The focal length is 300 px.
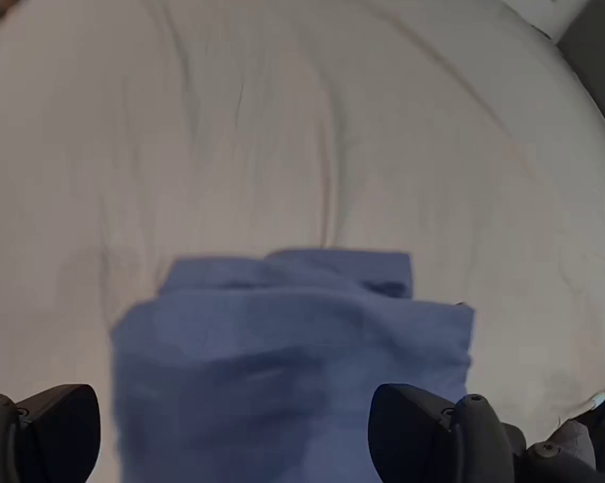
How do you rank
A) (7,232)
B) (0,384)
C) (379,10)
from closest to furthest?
(0,384) → (7,232) → (379,10)

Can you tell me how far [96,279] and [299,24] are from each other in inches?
13.95

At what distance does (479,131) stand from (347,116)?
0.655 ft

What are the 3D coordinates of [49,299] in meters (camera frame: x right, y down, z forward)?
(-0.163, 0.039, 0.146)

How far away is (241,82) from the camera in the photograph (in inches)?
9.83

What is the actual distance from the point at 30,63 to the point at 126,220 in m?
0.250

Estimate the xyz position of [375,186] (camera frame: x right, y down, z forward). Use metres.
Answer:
(0.062, -0.046, 0.250)

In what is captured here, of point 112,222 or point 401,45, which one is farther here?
point 401,45

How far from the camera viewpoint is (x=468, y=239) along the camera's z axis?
26.3cm

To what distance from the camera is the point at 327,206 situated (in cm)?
23.0

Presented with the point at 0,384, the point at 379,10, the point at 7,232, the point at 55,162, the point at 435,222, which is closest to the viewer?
the point at 0,384

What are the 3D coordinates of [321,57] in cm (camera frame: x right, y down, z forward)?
(3.0, -19.9, 29.3)

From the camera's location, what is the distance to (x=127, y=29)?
24.1cm

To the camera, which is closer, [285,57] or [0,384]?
[0,384]

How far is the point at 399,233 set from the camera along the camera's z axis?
0.241 meters

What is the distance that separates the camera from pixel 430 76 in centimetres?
34.9

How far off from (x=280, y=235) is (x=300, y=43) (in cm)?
23.3

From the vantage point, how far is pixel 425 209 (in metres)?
0.258

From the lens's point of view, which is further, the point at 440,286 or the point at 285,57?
the point at 285,57

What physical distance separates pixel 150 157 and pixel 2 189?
13.2 centimetres

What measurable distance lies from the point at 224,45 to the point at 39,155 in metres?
0.210

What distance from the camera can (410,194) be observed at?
25.8cm

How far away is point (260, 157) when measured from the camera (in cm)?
22.6
